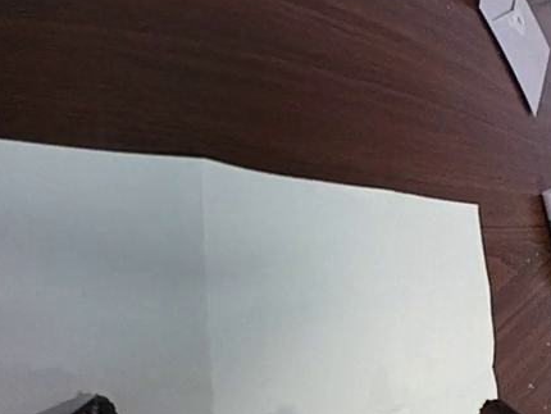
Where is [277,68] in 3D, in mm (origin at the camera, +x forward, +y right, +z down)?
(158, 0, -52)

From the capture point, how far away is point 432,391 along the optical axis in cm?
17.7

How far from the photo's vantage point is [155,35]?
0.129m

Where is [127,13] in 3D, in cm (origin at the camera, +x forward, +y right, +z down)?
(12.4, -4.8, -6.2)

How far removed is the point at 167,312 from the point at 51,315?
0.032 meters

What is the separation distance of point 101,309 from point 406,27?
215 millimetres

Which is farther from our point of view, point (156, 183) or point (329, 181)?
point (329, 181)

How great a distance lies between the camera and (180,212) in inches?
4.85

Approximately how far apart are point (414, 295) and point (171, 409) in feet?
0.383

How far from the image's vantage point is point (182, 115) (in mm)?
130

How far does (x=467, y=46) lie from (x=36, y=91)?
0.919ft

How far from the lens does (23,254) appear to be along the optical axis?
0.095 m

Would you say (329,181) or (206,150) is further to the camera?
(329,181)

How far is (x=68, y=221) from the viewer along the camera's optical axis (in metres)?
0.103

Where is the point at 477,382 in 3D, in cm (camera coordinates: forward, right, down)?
(20.2, 10.8, 9.5)

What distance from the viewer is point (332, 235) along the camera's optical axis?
15.8 centimetres

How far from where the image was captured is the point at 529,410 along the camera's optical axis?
0.799ft

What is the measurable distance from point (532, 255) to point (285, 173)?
230 mm

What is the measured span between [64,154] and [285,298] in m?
0.081

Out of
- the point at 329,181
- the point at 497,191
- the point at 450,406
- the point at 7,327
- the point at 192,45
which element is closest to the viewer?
the point at 7,327

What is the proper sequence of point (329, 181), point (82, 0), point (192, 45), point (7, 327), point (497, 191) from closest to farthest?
1. point (7, 327)
2. point (82, 0)
3. point (192, 45)
4. point (329, 181)
5. point (497, 191)

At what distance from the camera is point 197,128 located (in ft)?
0.435

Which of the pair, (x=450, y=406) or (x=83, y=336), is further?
(x=450, y=406)
